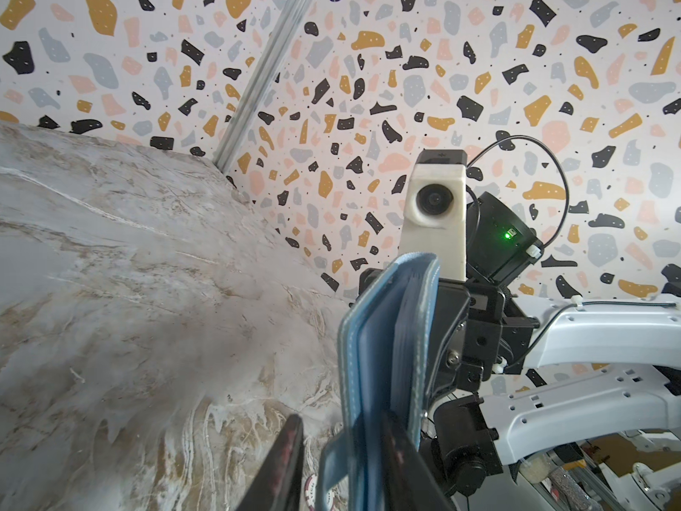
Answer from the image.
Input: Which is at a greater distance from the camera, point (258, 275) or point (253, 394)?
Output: point (258, 275)
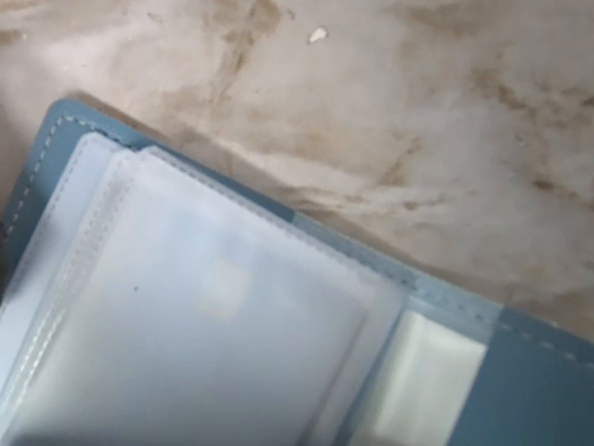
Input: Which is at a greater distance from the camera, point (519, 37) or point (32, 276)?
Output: point (519, 37)
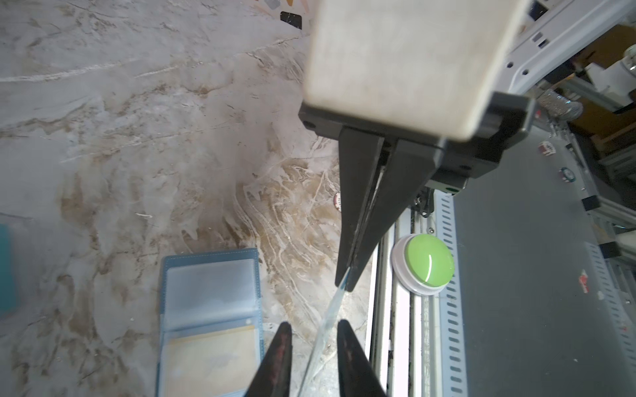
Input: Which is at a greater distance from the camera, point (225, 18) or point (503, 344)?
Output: point (225, 18)
